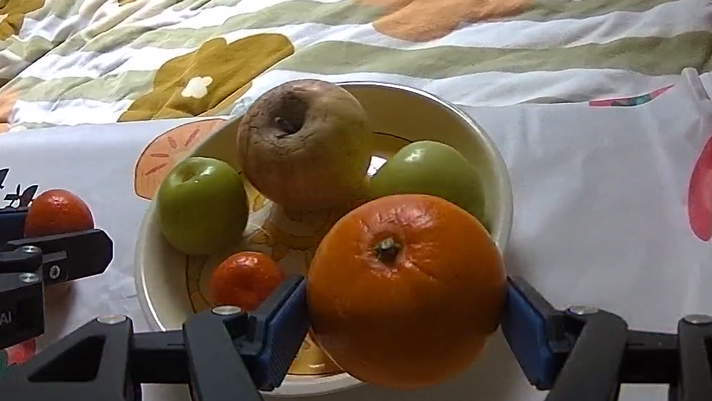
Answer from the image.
Operator: In pixel coordinates, is x of the large orange at (408, 276) minus x of the green apple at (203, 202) positive or negative?
Robot: positive
Operator: If a photographer sorted just the large orange at (408, 276) and the green apple into near and far layers, would the green apple go in the foreground or the background?
Robot: the background
Operator: Would a block dropped immediately to the image-left of the green apple crowd the space between the green apple and the large orange at (408, 276)?
Robot: no
